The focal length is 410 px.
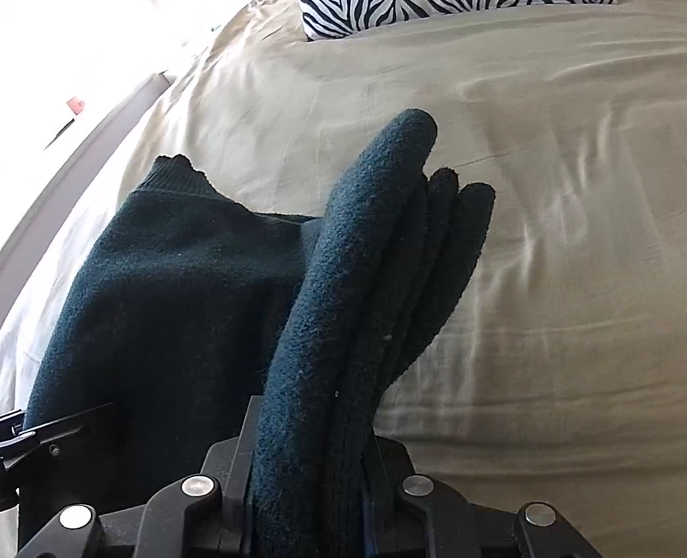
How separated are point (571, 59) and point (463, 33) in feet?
0.658

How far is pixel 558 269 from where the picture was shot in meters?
0.274

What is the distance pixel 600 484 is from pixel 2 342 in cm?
86.1

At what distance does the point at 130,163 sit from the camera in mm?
725

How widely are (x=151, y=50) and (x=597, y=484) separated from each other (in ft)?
9.026

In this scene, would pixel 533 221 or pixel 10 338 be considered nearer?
pixel 533 221

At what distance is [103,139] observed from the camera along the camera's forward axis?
1.484 metres

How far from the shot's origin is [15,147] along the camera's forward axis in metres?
2.081

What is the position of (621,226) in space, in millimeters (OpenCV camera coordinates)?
(229, -46, 276)

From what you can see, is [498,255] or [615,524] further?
[498,255]

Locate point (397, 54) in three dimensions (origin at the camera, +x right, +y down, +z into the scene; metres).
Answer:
(0.093, -0.364, 0.586)

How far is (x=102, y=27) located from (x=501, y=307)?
8.656 ft

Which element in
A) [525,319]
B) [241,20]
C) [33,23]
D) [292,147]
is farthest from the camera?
[33,23]

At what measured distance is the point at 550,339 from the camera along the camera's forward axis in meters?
0.245

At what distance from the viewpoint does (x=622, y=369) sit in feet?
0.715

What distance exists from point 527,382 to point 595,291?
8.8 centimetres

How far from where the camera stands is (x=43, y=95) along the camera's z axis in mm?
1958

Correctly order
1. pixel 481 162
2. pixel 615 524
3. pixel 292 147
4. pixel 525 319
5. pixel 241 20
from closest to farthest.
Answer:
1. pixel 615 524
2. pixel 525 319
3. pixel 481 162
4. pixel 292 147
5. pixel 241 20

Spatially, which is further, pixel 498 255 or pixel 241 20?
pixel 241 20

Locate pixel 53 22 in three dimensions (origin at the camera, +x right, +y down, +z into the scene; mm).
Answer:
(-1715, -1634, 1648)

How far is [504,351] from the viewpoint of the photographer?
0.828ft

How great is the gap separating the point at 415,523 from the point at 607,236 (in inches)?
11.85

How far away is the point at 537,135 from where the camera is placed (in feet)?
1.211
